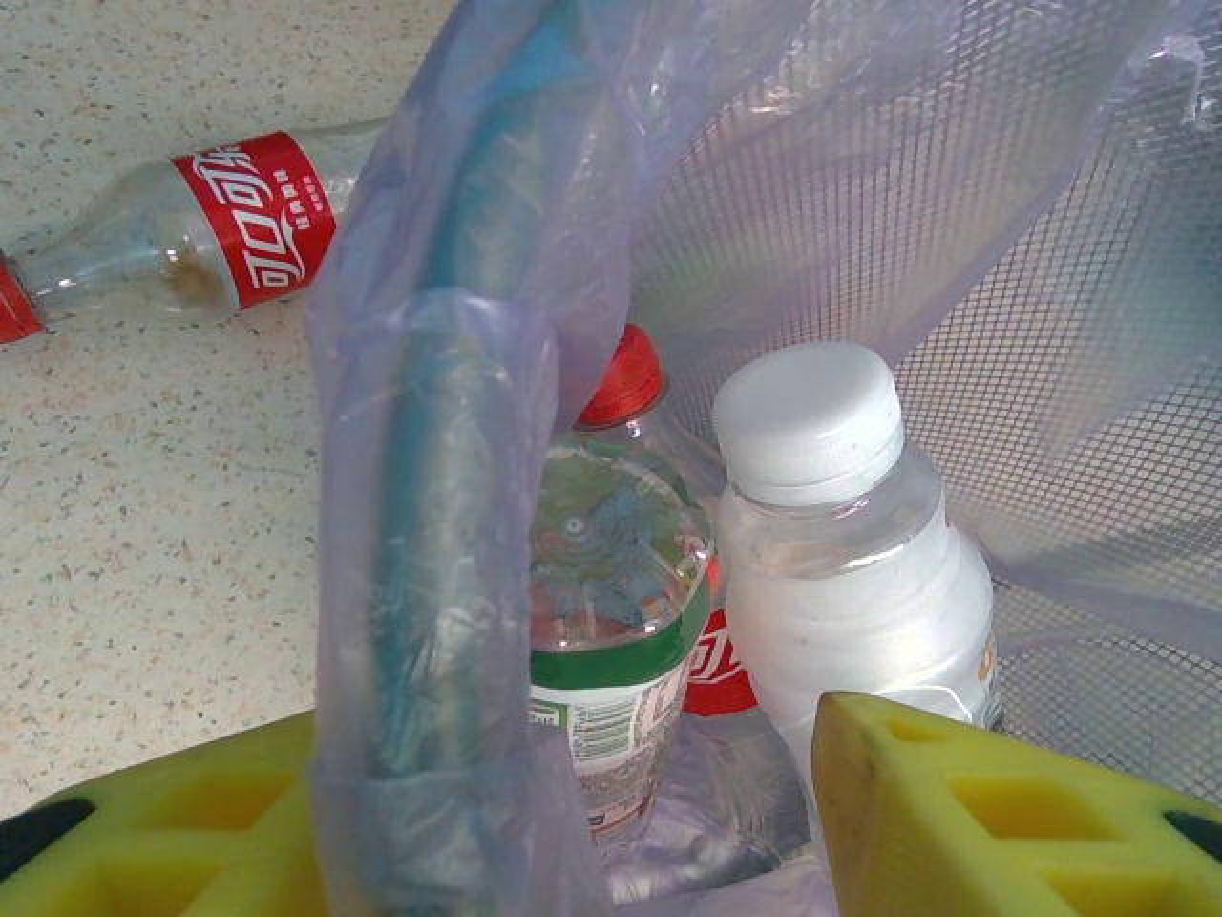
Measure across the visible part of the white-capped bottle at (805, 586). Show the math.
Real span ≈ 5.6 cm
Opposite edges: (727, 621), (949, 524)
Span in the image = √((949 − 727)² + (621 − 524)²) = 242 px
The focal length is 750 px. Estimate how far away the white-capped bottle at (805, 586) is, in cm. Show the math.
Depth = focal length × real span / span in the image = 750 × 5.6 / 242 = 17.4 cm
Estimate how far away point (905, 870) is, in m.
0.065
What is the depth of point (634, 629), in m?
0.147
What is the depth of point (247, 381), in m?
0.320
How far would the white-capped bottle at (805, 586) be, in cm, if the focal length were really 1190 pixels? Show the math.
Depth = focal length × real span / span in the image = 1190 × 5.6 / 242 = 27.5 cm
